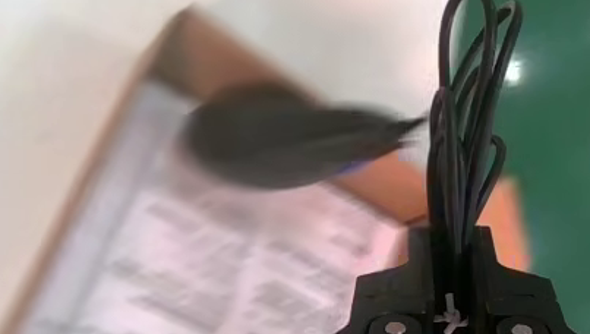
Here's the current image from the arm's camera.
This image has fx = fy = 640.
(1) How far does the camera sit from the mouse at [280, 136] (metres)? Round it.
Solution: 0.30 metres
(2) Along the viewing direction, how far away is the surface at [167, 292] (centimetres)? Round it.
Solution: 29 centimetres
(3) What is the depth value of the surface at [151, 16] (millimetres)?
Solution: 345 millimetres
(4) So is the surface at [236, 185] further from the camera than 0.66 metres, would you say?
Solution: no
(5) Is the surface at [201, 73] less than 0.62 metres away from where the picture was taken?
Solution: yes
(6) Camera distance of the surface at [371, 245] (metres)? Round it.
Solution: 0.36 metres
